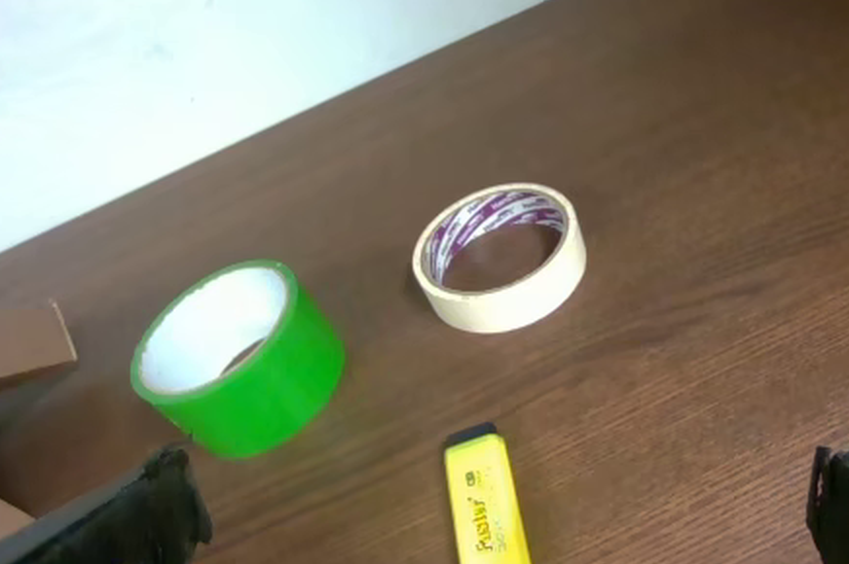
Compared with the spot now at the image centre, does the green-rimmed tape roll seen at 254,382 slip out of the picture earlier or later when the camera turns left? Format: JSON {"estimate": "later"}
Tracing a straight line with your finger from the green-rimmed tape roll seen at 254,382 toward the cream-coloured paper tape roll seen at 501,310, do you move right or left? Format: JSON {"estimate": "right"}
